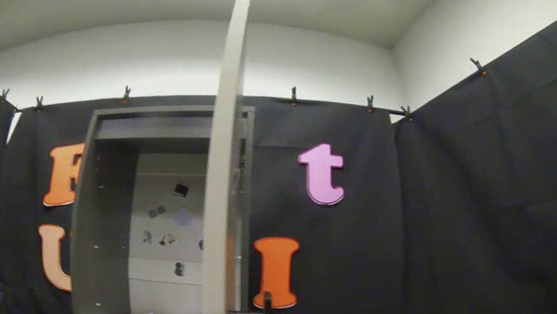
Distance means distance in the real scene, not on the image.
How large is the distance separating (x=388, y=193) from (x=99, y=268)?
93.1 cm

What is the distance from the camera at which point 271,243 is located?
0.845 metres

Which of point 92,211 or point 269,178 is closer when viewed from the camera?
point 92,211

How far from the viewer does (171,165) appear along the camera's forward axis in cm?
84.2

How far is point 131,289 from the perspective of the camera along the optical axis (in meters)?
0.650

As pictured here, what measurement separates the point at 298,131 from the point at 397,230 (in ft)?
1.766

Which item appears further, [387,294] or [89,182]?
[387,294]

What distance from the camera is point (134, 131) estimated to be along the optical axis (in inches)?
22.94

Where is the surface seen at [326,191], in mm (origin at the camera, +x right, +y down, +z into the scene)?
(163, 131, 942)

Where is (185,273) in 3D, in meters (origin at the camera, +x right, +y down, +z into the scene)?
(-0.260, 0.357, 0.695)

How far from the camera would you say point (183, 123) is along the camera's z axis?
605 mm

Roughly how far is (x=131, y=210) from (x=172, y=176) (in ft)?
0.565

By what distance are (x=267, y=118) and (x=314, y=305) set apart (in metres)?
0.765

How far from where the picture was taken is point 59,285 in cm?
73.0

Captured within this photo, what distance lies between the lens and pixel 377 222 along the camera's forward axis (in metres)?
0.912

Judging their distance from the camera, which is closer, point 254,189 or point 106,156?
point 106,156

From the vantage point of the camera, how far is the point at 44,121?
3.515 feet
